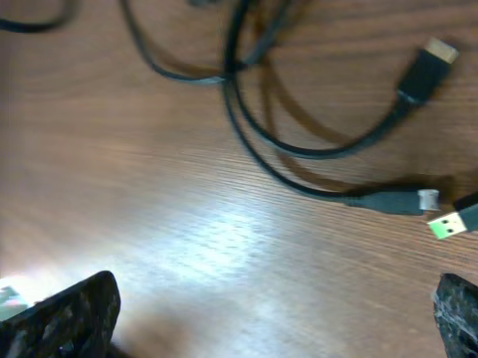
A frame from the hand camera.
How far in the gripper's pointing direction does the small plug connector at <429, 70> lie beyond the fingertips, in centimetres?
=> 7.9 centimetres
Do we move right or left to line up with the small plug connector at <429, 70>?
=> right
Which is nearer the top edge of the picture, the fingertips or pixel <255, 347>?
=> the fingertips
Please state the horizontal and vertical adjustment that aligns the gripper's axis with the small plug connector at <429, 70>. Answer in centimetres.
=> 6.7 centimetres to the right; 5.5 centimetres up
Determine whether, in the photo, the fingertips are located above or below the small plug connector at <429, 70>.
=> below
